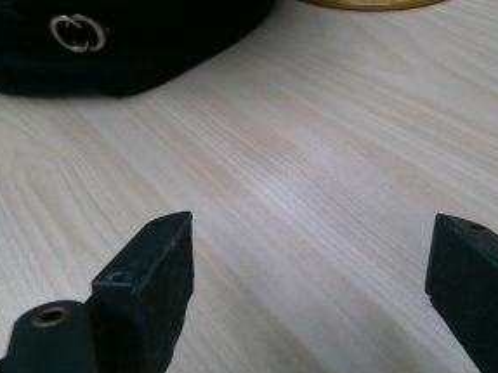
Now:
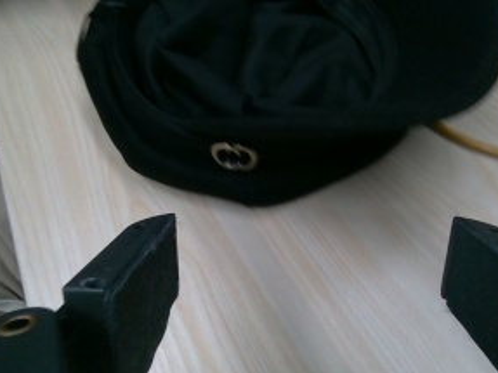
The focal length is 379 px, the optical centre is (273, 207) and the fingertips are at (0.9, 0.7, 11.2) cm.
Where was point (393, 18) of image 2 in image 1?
out of view
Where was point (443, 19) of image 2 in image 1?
out of view
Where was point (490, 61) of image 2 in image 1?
out of view
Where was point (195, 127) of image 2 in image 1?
[25, 2]
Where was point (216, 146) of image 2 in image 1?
[54, 22]
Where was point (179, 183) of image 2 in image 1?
[35, 86]
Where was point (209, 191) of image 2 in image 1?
[69, 89]
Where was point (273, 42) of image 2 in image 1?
out of view
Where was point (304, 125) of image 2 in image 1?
out of view
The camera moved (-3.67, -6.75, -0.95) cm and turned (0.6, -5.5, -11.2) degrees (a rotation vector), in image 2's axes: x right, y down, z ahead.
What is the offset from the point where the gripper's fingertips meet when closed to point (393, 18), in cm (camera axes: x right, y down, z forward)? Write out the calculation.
In image 1: out of view, so can't triangulate
Depth by eye ≈ 23.9 cm
Right of the camera ≈ 7.6 cm
Down from the camera ≈ -12.1 cm
Offset = (right, down, depth) - fingertips = (7.6, -12.1, 23.9) - (0.9, 0.7, 11.2) = (6.7, -12.8, 12.7) cm
Between the fingers? no
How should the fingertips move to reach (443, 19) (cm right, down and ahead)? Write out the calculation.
In image 1: out of view, so can't triangulate
Depth by eye ≈ 20.5 cm
Right of the camera ≈ 9.3 cm
Down from the camera ≈ -10.3 cm
Offset = (right, down, depth) - fingertips = (9.3, -10.3, 20.5) - (0.9, 0.7, 11.2) = (8.4, -11.0, 9.3) cm
Between the fingers? no
